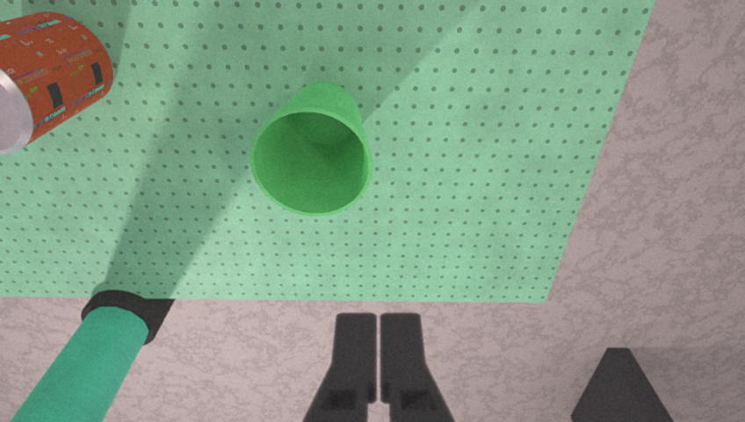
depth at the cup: 37.4 cm.
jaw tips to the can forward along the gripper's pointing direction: 21.6 cm.
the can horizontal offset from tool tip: Left 22.4 cm.
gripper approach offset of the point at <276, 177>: 21.5 cm.
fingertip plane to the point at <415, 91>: 29.5 cm.
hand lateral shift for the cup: Left 5.7 cm.
